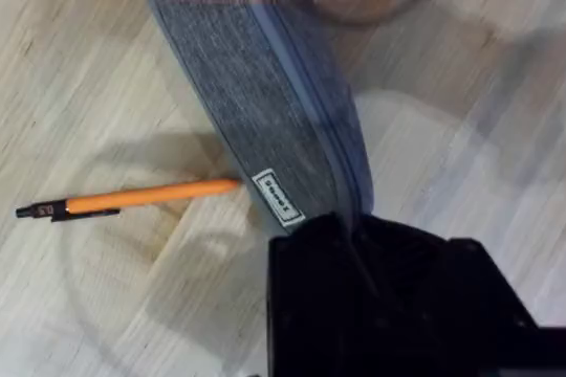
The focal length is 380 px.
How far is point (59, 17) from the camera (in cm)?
25.7
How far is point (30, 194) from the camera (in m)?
0.26
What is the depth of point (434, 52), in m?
0.28
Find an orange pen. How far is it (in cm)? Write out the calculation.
Pixel: (95, 205)
Edges: (17, 216), (235, 187)
Size in pixels = √((235 - 17)² + (216 - 187)²) = 220 px
True size ≈ 14.5 cm
Distance = focal length · true size / size in pixels = 380 · 14.5 / 220 = 25.0 cm
